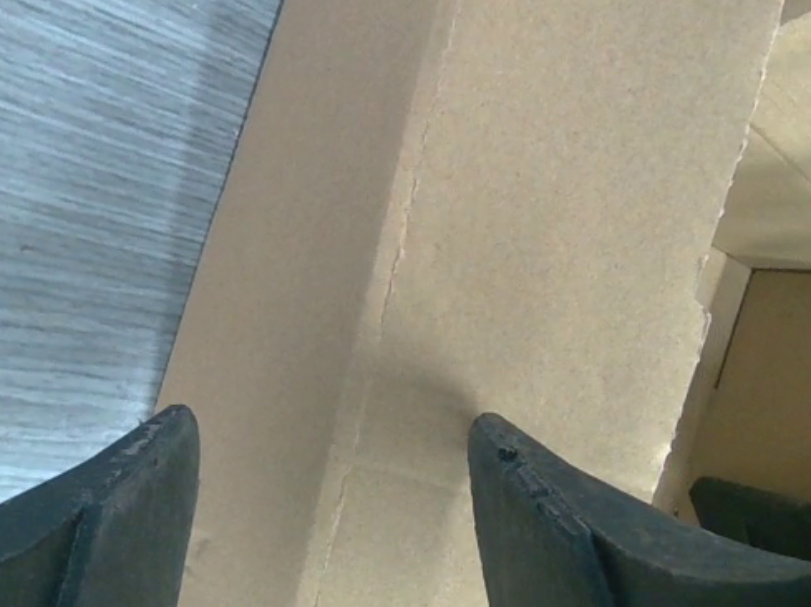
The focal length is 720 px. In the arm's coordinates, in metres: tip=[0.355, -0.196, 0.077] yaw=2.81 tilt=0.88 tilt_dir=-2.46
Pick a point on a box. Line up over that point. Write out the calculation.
Box: at (460, 266)
Where the gripper would land: (320, 424)
Offset right in the picture: about 0.023 m
Offset up in the picture: about 0.033 m
Picture right, in the arm's axes = (cos(yaw), sin(yaw)) = (cos(2.81), sin(2.81)) = (-0.946, 0.326)
Picture up, in the arm's axes = (-sin(yaw), cos(yaw)) = (-0.326, -0.946)
Move = offset right * picture right + offset up * picture up = 0.023 * (-0.946, 0.326) + 0.033 * (-0.326, -0.946) = (-0.033, -0.024) m
New position = tip + move = (0.355, -0.196) + (-0.033, -0.024) = (0.322, -0.220) m
Distance to move = sqrt((-0.033)^2 + (-0.024)^2) = 0.041 m
Lined up already (within 0.02 m)? 0.041 >= 0.02, so no
